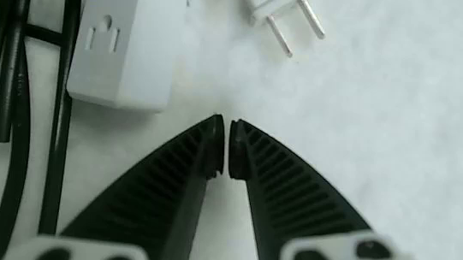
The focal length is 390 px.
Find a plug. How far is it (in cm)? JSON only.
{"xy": [127, 50], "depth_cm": 11.0}
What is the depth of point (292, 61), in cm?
13.6
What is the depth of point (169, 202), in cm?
9.3
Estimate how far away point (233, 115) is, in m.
0.136
